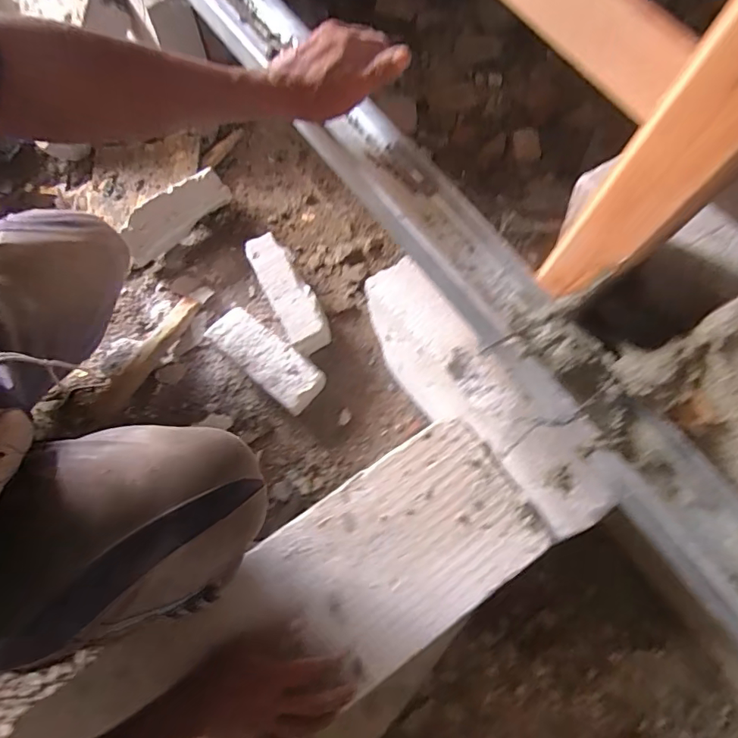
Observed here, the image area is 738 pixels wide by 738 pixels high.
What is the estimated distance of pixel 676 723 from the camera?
62.3 cm

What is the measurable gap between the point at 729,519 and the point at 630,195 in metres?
0.291

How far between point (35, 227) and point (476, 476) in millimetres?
597

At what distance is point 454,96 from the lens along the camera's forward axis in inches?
39.95

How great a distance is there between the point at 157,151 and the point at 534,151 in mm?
684

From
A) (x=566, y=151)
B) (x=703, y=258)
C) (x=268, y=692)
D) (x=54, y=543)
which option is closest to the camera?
(x=54, y=543)

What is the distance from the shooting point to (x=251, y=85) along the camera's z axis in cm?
43.0

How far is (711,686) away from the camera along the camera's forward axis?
0.608 metres

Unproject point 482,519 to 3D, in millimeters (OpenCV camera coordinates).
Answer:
(133, 176, 578)

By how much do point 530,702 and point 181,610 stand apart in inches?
19.21

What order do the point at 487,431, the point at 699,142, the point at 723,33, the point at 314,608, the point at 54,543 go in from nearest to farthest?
the point at 723,33 < the point at 699,142 < the point at 54,543 < the point at 314,608 < the point at 487,431

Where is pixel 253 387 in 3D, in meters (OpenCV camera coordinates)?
(-0.181, 0.029, 0.771)

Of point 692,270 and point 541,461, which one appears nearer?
point 692,270

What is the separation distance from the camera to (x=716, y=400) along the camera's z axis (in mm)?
382

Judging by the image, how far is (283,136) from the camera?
881mm

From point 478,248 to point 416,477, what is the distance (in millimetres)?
276

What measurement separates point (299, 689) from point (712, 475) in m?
0.438

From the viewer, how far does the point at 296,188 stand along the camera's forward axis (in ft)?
2.856

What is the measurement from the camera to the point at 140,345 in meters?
0.776

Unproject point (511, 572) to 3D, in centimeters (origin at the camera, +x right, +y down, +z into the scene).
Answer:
(16.2, 23.1, 56.0)

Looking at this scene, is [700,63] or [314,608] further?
[314,608]

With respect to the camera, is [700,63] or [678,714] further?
[678,714]

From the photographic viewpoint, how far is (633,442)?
438 millimetres
